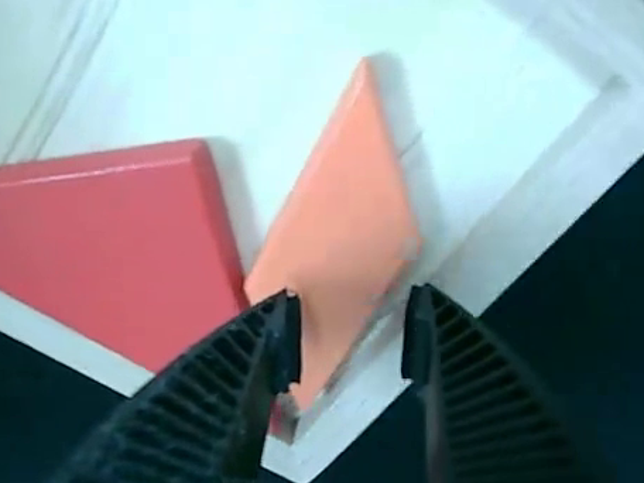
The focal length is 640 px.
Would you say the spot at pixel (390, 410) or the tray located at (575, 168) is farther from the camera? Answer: The spot at pixel (390, 410).
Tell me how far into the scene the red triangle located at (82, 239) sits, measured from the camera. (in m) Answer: 0.134 meters.
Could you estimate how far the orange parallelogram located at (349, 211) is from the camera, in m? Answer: 0.127 meters.
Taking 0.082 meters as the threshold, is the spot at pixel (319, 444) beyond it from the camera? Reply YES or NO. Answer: YES.
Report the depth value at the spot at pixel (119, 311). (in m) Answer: 0.142 meters.
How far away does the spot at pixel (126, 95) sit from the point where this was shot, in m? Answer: 0.124 meters.
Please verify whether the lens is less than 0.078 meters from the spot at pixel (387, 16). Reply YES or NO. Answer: NO.
